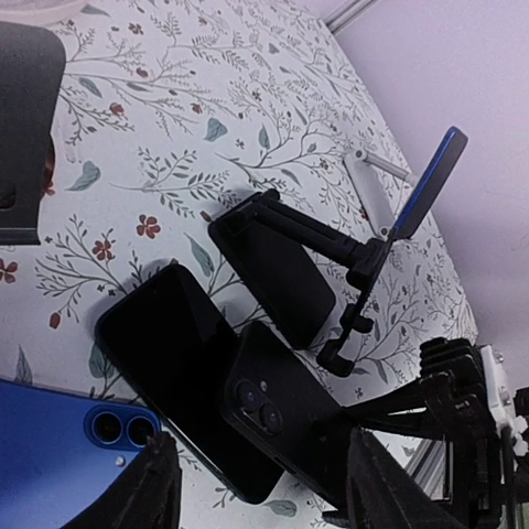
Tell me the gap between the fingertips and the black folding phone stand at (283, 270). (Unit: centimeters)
19.6

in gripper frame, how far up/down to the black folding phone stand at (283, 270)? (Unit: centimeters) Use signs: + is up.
-4.3

